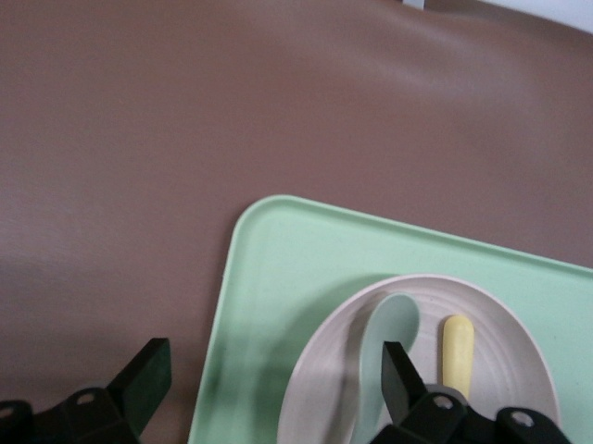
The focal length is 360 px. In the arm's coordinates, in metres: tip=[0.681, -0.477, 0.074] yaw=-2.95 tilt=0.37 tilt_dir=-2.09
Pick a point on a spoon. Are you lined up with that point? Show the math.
Spoon: pixel (394, 321)
Where the gripper would land: (257, 343)
Gap right in the image ≈ 0.085 m
Gap up in the image ≈ 0.012 m
Image right, in the arm's axes = (cos(yaw), sin(yaw)) = (cos(-2.95), sin(-2.95)) = (-0.982, -0.190)
Image up, in the arm's axes = (-sin(yaw), cos(yaw)) = (0.190, -0.982)
Move = gap right · image right + gap up · image up = 0.085 · (-0.982, -0.190) + 0.012 · (0.190, -0.982) = (-0.081, -0.028) m
Goal = tip + move = (0.681, -0.477) + (-0.081, -0.028) = (0.600, -0.505) m
Distance to move = √((-0.081)² + (-0.028)²) = 0.086 m
Lined up (within 0.02 m)? 0.086 ≥ 0.02, so no
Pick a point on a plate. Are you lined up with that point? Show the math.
Plate: pixel (511, 375)
Where the gripper would land: (257, 343)
Gap right in the image ≈ 0.173 m
Gap up in the image ≈ -0.027 m
Image right, in the arm's axes = (cos(yaw), sin(yaw)) = (cos(-2.95), sin(-2.95)) = (-0.982, -0.190)
Image up, in the arm's axes = (-sin(yaw), cos(yaw)) = (0.190, -0.982)
Move = gap right · image right + gap up · image up = 0.173 · (-0.982, -0.190) + (-0.027) · (0.190, -0.982) = (-0.175, -0.006) m
Goal = tip + move = (0.681, -0.477) + (-0.175, -0.006) = (0.506, -0.483) m
Distance to move = √((-0.175)² + (-0.006)²) = 0.175 m
Lined up (within 0.02 m)? 0.175 ≥ 0.02, so no
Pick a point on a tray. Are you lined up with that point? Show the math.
Tray: pixel (301, 253)
Where the gripper would land: (257, 343)
Gap right in the image ≈ 0.029 m
Gap up in the image ≈ 0.057 m
Image right, in the arm's axes = (cos(yaw), sin(yaw)) = (cos(-2.95), sin(-2.95)) = (-0.982, -0.190)
Image up, in the arm's axes = (-sin(yaw), cos(yaw)) = (0.190, -0.982)
Move = gap right · image right + gap up · image up = 0.029 · (-0.982, -0.190) + 0.057 · (0.190, -0.982) = (-0.018, -0.061) m
Goal = tip + move = (0.681, -0.477) + (-0.018, -0.061) = (0.663, -0.538) m
Distance to move = √((-0.018)² + (-0.061)²) = 0.064 m
Lined up (within 0.02 m)? 0.064 ≥ 0.02, so no
